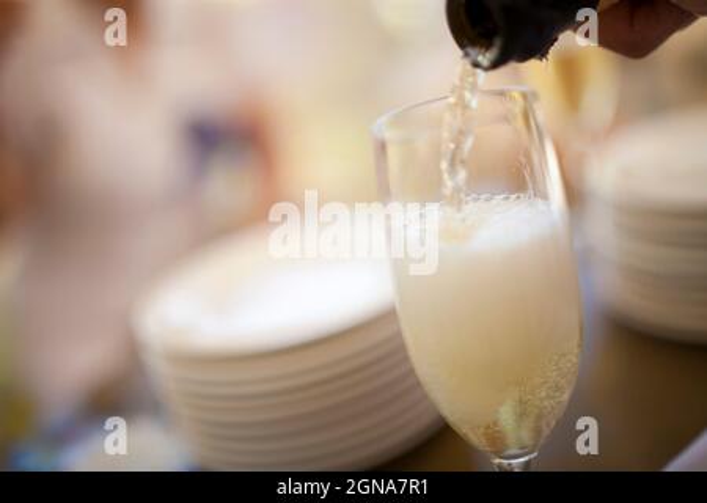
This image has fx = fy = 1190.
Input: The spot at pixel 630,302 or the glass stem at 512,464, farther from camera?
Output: the spot at pixel 630,302
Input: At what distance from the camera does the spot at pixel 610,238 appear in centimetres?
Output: 51.4 cm
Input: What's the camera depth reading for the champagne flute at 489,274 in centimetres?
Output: 36.9 cm
